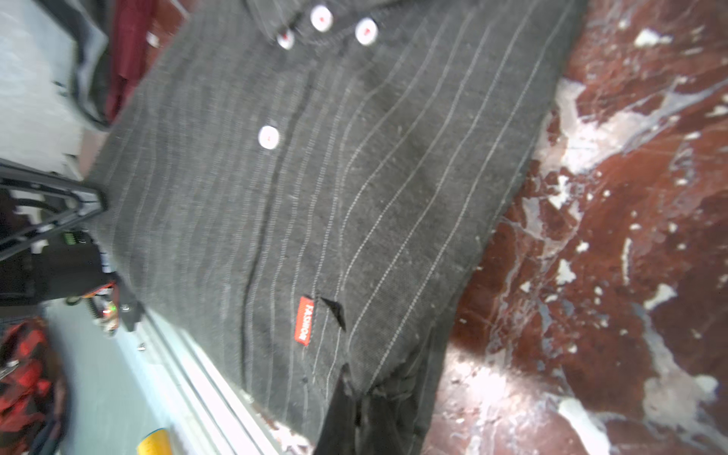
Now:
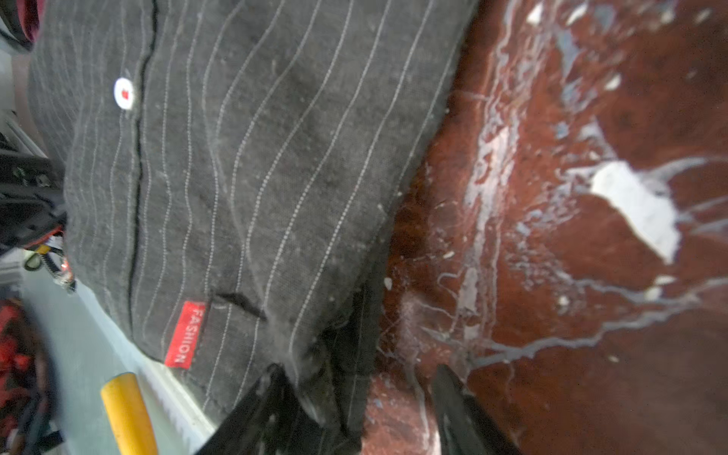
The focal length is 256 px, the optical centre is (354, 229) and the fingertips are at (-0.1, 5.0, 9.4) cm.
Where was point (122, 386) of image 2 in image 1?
[157, 443]
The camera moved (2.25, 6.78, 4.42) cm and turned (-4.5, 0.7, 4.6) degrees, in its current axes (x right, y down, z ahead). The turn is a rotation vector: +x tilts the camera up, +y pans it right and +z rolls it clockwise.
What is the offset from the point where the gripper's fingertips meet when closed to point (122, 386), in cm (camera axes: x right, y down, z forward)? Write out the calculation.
Match in image 1: (157, 443)
Lens distortion: small
Corrected for the turn = (157, 443) rotated by (4.5, -0.7, -4.6) degrees = (180, 427)
Shift in x = 180 - 122 = 58 px
Pixels from centre = 180 - 354 = -174 px
Depth = (focal length * move right - pixels from centre * move ahead) / shift = (256 * 2.25 - (-174) * 4.42) / 58 = (576 - (-769.08)) / 58 = 1345.08 / 58 = 23.2 cm
Right of the camera: about -21.1 cm
Down from the camera: about 13.4 cm
From the fingertips = (right, down, depth) - fingertips = (-21.1, 13.4, 23.2) - (-0.1, 5.0, 9.4) = (-21.0, 8.4, 13.8) cm
Would closing now pinch that exact spot? no
